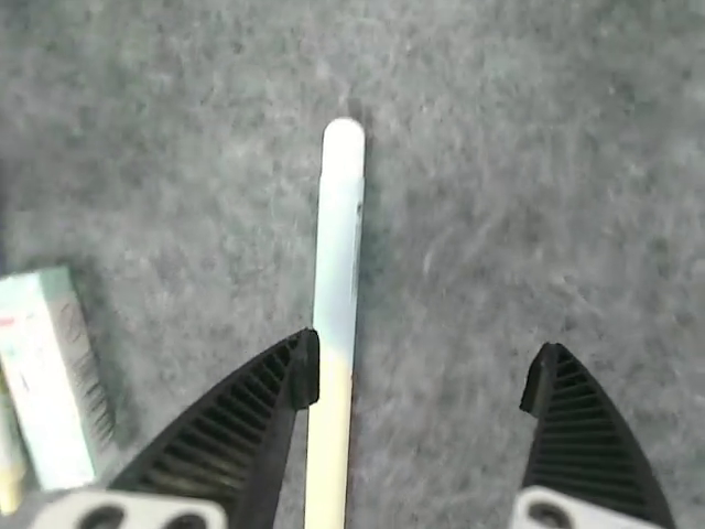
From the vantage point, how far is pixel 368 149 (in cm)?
14.9

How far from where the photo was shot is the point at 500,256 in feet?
0.509

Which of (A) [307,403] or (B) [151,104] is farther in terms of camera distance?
(B) [151,104]

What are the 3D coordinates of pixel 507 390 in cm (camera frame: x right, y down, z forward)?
(4.6, 4.0, 16.0)

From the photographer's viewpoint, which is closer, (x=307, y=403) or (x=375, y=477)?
(x=307, y=403)

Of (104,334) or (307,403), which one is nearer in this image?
(307,403)

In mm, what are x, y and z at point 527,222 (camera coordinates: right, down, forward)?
(51, -13, 154)

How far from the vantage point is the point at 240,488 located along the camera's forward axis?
8.0 centimetres

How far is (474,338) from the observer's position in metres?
0.157

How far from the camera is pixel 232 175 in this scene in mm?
148

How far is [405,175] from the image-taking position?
151 mm

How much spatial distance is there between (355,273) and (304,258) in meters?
0.016

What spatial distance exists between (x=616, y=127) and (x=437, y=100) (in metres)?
0.056

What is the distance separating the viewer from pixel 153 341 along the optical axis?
153 millimetres

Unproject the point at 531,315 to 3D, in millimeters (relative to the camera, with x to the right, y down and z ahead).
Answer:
(53, 16, 158)

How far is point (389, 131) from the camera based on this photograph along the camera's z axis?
14.9 cm

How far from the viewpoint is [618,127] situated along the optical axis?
153 millimetres

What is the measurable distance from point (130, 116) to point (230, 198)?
3.6 cm

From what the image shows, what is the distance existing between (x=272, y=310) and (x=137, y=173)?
2.22 inches

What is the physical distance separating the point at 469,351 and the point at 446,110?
0.075 m

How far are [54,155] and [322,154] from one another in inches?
3.04
